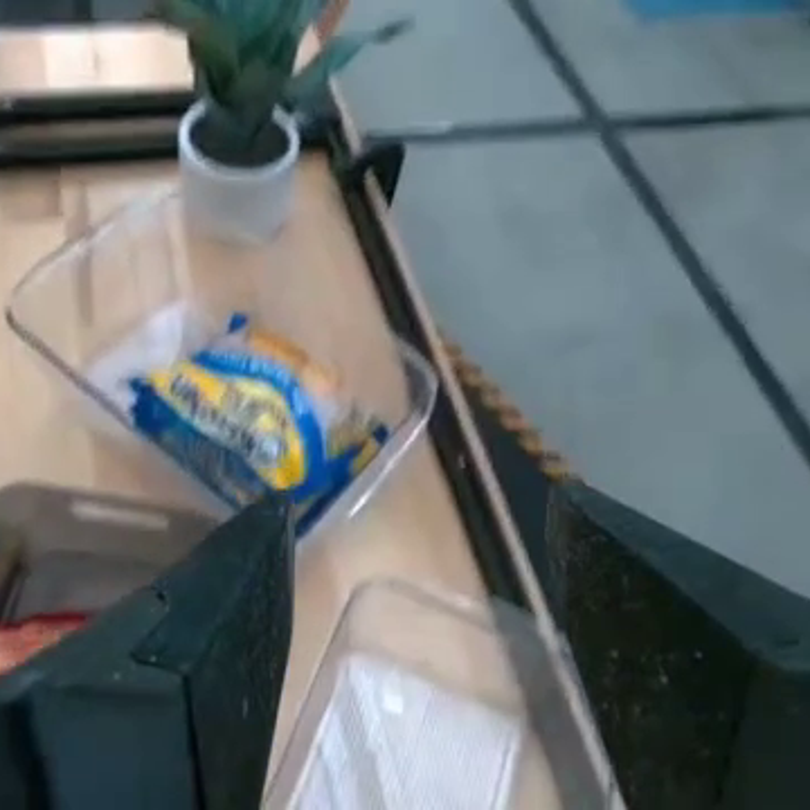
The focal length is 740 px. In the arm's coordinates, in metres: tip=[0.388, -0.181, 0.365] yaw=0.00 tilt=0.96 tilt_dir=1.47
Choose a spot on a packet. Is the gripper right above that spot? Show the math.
Packet: pixel (246, 412)
Going straight down, the gripper lands at: (267, 797)
Error right in the image ≈ -0.032 m
Error up in the image ≈ 0.197 m
Image right, in the arm's axes = (cos(yaw), sin(yaw)) = (cos(0.00), sin(0.00)) = (1.000, 0.000)
Image up, in the arm's axes = (-sin(yaw), cos(yaw)) = (0.000, 1.000)
Move = error right × image right + error up × image up = -0.032 × (1.000, 0.000) + 0.197 × (0.000, 1.000) = (-0.032, 0.197) m
Goal = tip + move = (0.388, -0.181) + (-0.032, 0.197) = (0.356, 0.016) m
Length of the move = √((-0.032)² + 0.197²) = 0.200 m
Lined up (within 0.02 m)? 0.200 ≥ 0.02, so no
